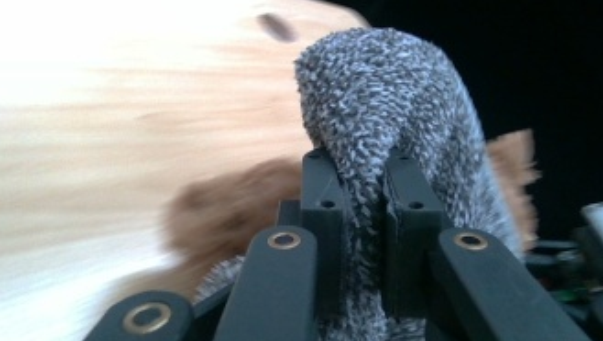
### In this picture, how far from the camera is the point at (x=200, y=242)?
about 247 mm

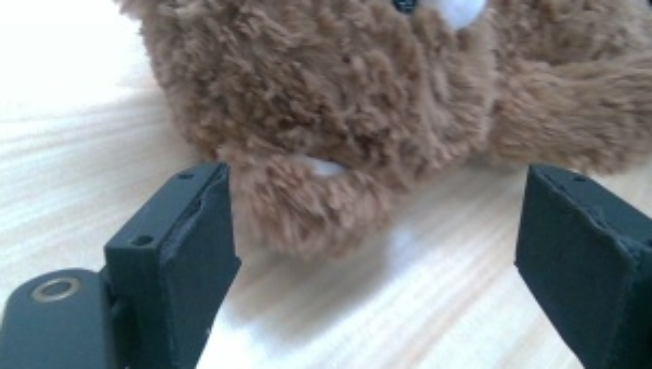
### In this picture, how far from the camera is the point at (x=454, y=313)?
about 199 mm

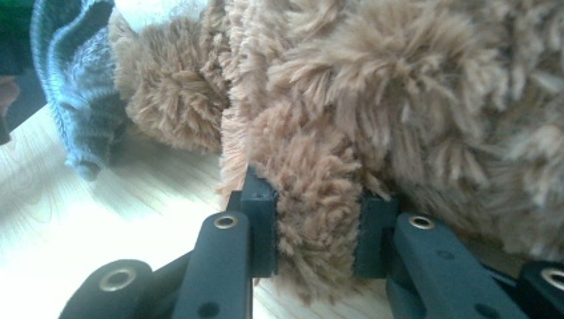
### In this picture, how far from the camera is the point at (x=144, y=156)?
about 224 mm

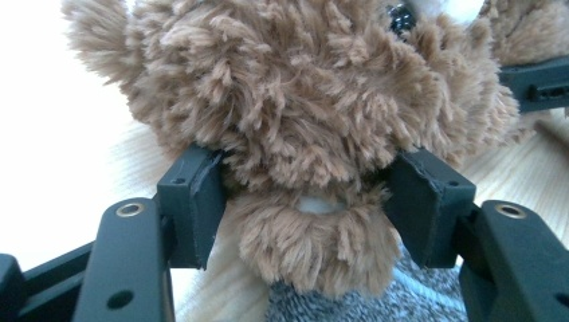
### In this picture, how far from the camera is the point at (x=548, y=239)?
about 61 mm

